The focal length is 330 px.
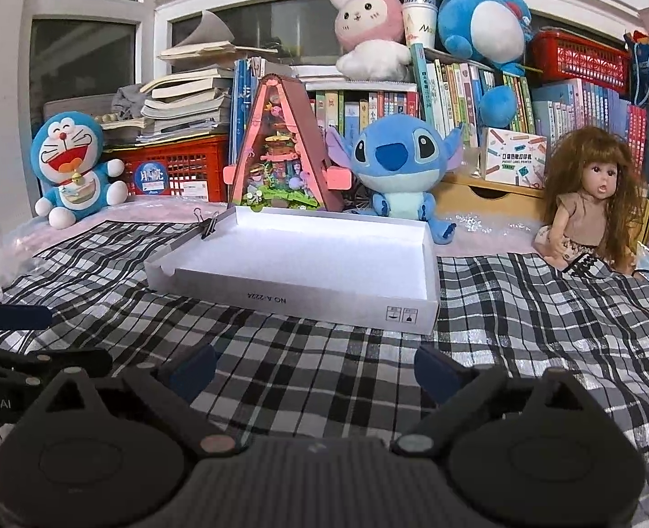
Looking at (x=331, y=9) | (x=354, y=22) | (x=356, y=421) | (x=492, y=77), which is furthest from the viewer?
(x=331, y=9)

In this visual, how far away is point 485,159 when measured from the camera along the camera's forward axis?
529mm

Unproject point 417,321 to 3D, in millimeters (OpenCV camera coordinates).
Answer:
(78, 48, 276)

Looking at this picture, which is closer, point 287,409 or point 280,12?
point 287,409

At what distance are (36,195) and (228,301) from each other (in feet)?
2.000

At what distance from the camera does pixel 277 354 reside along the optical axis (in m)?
0.261

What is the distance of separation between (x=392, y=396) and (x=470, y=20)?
62.3cm

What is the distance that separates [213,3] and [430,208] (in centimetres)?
80.1

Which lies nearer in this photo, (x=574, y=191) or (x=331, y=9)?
(x=574, y=191)

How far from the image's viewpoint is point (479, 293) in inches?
13.07

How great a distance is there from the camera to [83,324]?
0.272m

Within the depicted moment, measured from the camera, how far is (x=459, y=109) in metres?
0.553

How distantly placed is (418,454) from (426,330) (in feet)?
0.774

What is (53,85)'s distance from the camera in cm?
51.1

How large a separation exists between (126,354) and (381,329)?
22.2 centimetres

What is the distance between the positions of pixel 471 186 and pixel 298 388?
0.477 m

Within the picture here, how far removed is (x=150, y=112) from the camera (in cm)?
58.4

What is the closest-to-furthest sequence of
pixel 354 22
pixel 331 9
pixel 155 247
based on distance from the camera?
1. pixel 155 247
2. pixel 354 22
3. pixel 331 9

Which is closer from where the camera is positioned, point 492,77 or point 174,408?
point 174,408

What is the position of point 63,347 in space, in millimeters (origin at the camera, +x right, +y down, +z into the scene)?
(-243, 78, 240)

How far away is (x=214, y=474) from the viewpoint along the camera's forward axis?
0.151 feet

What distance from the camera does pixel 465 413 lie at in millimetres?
64

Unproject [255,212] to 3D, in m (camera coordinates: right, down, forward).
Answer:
(-0.108, -0.080, 0.518)
